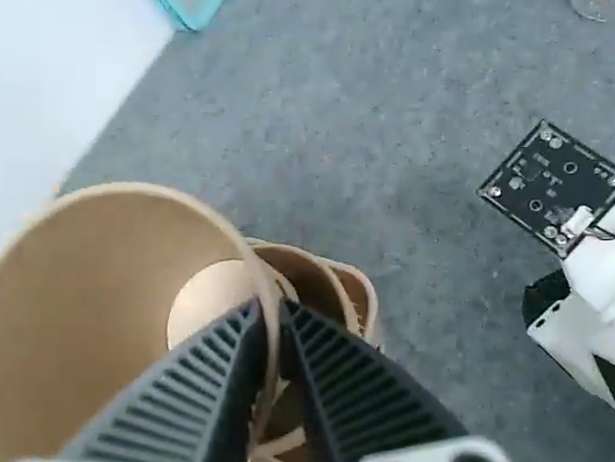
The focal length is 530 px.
If I'm looking through this camera, how far away is the surface at (497, 394)?
About 14.3 in.
If I'm looking through this camera, how far away is the surface at (253, 217)?
About 17.9 in.
If I'm looking through this camera, how far away is the surface at (366, 127)?
About 17.8 in.
If I'm looking through this camera, how far away is the surface at (393, 118)?
About 17.7 in.
If I'm looking through this camera, how far away is the surface at (518, 71)?
About 17.0 in.
If I'm looking through this camera, how far away is the surface at (386, 406)?
About 3.5 in.
The surface at (517, 298) is less than 20 in from camera, true? Yes or no?
Yes.
How far is it from the surface at (386, 406) over to the surface at (253, 217)?
About 14.7 in.
